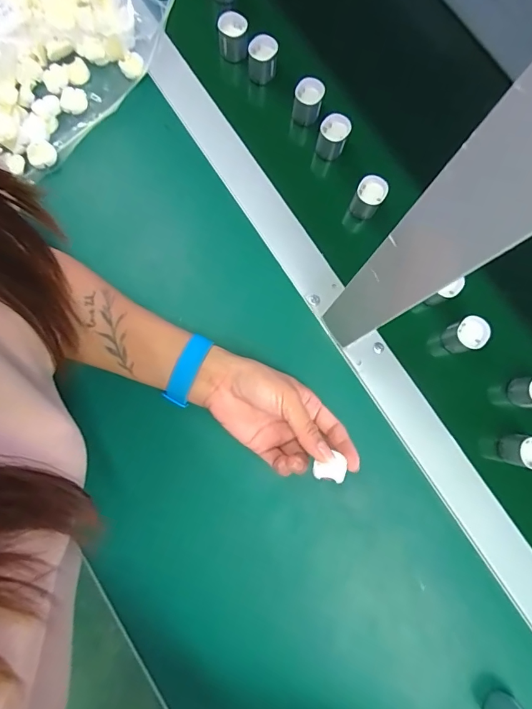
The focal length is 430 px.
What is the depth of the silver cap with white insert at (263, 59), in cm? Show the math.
Opposite edges: (265, 33), (258, 85)
Real span ~ 5.8 cm
Span in the image = sqrt((265 - 258)**2 + (85 - 33)**2) = 52 px
Distance from the camera = focal length * real span / span in the image = 430 * 5.8 / 52 = 48.0 cm
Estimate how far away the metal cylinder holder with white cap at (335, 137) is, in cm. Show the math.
Opposite edges: (341, 114), (321, 160)
Real span ~ 5.3 cm
Span in the image = sqrt((341 - 321)**2 + (160 - 114)**2) = 50 px
Distance from the camera = focal length * real span / span in the image = 430 * 5.3 / 50 = 45.6 cm
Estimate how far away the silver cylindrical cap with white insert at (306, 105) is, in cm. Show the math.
Opposite edges: (313, 77), (299, 126)
Real span ~ 5.5 cm
Span in the image = sqrt((313 - 299)**2 + (126 - 77)**2) = 51 px
Distance from the camera = focal length * real span / span in the image = 430 * 5.5 / 51 = 46.4 cm
